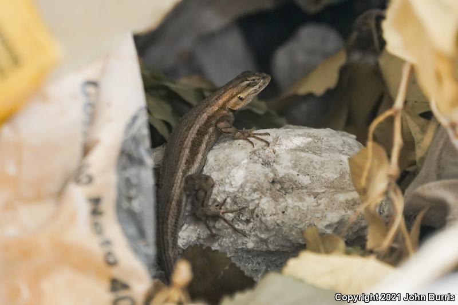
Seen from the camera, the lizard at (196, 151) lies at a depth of 31.1 centimeters.
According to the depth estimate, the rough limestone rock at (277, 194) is 27.1 centimeters from the camera.
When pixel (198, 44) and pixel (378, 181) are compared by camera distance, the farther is pixel (198, 44).
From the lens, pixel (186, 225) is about 28.6 centimeters away.
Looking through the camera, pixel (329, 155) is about 28.1 centimeters away.
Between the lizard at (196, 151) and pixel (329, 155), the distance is 5.7 centimeters.
